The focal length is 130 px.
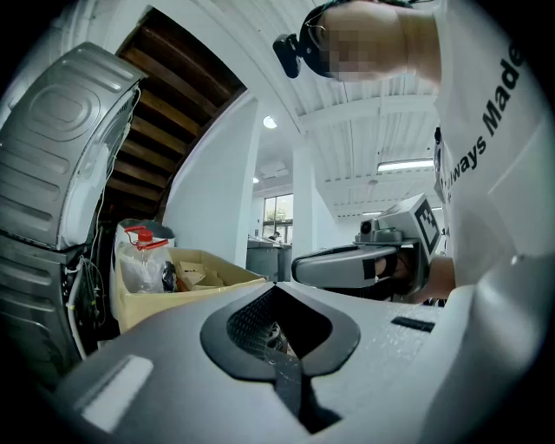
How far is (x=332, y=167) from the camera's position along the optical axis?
2501 millimetres

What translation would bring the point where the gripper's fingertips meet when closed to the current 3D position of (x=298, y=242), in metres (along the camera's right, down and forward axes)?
(0.230, 0.180, 1.352)

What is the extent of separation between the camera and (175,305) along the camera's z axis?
0.247m

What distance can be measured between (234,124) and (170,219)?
4.842 feet

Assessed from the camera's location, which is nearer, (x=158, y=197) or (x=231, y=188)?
(x=231, y=188)

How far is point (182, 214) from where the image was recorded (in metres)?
1.290

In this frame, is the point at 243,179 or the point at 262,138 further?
the point at 262,138

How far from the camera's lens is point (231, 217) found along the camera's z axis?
825 millimetres

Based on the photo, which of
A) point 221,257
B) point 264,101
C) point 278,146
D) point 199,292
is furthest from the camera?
point 278,146

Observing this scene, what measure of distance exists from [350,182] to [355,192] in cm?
77.4

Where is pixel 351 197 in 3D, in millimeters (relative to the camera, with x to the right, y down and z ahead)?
(2320, -772, 3766)

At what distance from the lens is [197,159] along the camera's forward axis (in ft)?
4.684

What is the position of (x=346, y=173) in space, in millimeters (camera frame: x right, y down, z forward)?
(1516, -1080, 2607)

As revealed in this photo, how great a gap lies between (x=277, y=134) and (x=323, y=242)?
4.022m

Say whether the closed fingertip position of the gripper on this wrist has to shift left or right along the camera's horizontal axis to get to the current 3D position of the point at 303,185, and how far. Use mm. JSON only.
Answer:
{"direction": "right", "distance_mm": 314}

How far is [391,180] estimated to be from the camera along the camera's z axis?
241.2cm

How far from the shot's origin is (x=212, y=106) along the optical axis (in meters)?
1.046

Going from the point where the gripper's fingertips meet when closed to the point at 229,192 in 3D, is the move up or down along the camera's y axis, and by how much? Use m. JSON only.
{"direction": "up", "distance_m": 0.267}

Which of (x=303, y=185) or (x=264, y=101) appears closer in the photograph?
(x=264, y=101)

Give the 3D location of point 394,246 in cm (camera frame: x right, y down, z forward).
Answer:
(12.8, 2.8, 11.5)

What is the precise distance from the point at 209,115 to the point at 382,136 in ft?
7.872

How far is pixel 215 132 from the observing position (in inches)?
53.71

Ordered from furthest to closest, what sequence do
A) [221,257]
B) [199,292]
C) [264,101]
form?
[264,101] > [221,257] > [199,292]

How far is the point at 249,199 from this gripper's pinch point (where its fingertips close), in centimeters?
82.6

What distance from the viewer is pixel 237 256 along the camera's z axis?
75.6cm

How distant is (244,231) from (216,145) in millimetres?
1075

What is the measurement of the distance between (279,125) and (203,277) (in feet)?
5.400
